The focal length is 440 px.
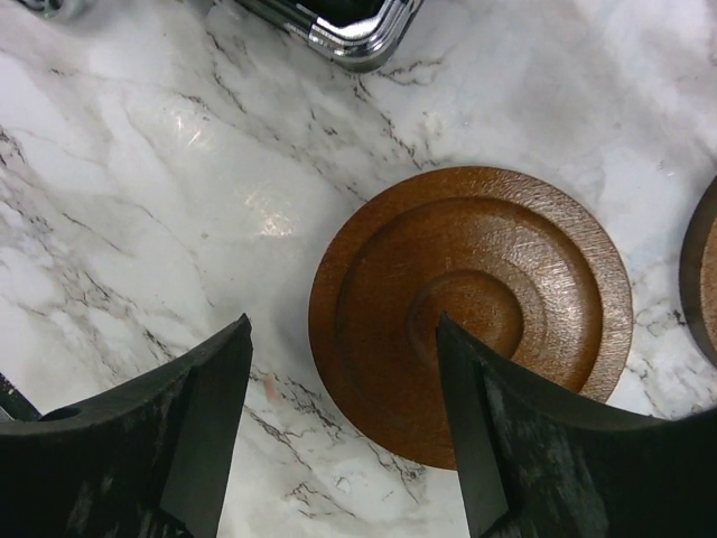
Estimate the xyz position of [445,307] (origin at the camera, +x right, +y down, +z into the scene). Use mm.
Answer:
(30, 13, 156)

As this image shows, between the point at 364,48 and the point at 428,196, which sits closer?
the point at 364,48

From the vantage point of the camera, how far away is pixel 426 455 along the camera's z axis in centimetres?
16.5

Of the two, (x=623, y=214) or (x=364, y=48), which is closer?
(x=364, y=48)

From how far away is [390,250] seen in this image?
0.497 feet

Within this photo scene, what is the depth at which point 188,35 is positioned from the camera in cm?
15.2

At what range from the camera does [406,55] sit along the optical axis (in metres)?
0.146

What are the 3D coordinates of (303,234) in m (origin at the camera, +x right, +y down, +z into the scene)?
(-0.022, -0.013, 0.162)

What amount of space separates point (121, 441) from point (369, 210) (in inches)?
3.92

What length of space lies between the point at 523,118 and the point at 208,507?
148 mm

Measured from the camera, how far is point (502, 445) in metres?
0.081

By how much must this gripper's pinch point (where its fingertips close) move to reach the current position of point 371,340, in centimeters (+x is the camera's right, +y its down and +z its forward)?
(1.0, 0.5, 1.0)

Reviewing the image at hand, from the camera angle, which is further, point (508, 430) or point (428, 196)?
point (428, 196)

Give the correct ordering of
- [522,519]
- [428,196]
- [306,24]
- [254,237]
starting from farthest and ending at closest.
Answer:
[254,237], [428,196], [306,24], [522,519]

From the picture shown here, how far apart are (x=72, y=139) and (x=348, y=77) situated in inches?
4.20

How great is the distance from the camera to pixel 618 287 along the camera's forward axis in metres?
0.143

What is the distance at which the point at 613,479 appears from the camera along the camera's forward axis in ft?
0.165

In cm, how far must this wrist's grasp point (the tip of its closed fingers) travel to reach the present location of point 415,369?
3.2

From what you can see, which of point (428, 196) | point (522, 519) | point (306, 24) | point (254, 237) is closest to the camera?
point (522, 519)

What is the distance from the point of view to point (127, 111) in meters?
0.159

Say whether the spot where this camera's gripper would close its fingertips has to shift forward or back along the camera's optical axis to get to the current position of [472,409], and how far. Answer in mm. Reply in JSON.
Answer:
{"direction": "back", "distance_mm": 47}

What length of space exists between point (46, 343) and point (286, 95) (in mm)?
143

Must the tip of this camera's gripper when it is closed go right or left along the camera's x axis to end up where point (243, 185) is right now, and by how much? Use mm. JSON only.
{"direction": "left", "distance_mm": 37}

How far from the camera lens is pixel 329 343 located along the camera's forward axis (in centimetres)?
15.8

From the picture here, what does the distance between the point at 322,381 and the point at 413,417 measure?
0.038 m

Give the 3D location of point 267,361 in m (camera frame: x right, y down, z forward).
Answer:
(-0.037, 0.036, 0.174)

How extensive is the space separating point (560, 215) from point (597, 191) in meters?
0.021
